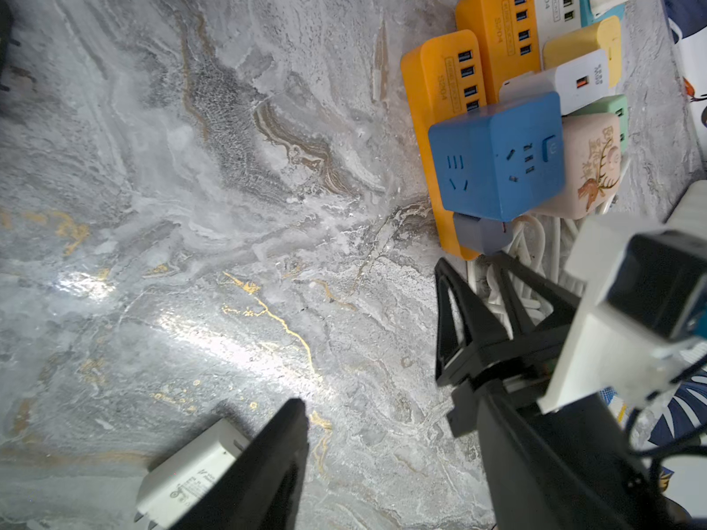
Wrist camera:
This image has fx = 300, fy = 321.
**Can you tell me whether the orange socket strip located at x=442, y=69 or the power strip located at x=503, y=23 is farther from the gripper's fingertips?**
power strip

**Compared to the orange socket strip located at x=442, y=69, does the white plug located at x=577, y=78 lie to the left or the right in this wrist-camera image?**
right

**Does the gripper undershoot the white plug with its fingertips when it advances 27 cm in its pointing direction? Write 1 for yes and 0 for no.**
0

